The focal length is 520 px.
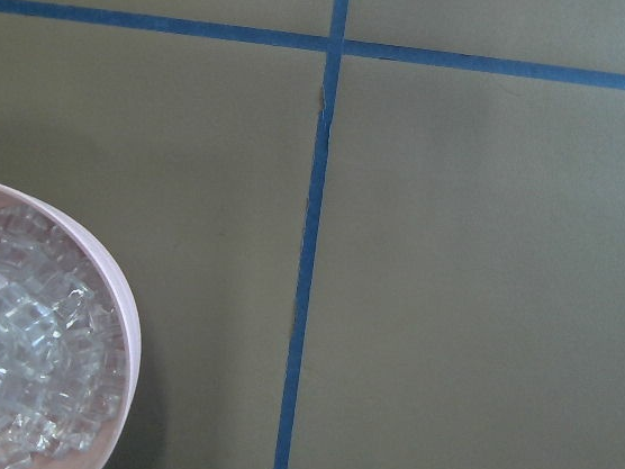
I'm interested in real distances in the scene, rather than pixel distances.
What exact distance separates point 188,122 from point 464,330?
0.24 meters

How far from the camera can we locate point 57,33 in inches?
14.09

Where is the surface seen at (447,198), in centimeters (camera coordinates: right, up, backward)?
(9.5, 2.5, -36.3)

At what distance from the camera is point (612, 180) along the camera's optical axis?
0.36 metres

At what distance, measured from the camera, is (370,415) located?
37.3cm

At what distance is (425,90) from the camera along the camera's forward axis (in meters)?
0.36

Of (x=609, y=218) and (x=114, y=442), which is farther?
(x=609, y=218)

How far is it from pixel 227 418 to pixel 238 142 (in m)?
0.20

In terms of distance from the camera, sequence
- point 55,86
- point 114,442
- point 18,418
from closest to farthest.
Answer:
1. point 114,442
2. point 18,418
3. point 55,86

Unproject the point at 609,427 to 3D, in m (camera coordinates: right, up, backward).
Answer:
(0.213, -0.139, -0.373)

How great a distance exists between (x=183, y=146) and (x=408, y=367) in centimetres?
22.2

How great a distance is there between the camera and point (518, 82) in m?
0.36

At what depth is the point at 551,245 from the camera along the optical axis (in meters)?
0.36

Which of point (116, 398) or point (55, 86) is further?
point (55, 86)

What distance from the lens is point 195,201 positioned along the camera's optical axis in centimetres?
36.4

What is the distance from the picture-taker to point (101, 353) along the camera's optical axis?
0.32m

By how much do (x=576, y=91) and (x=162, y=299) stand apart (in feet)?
1.06

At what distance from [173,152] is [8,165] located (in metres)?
0.12

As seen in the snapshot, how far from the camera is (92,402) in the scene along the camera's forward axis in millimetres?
318

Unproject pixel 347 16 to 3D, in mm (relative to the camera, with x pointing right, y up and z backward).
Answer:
(24, 150, -356)

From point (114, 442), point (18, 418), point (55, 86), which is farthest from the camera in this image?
point (55, 86)

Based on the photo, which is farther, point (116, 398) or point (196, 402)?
point (196, 402)

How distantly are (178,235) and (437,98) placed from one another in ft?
0.67
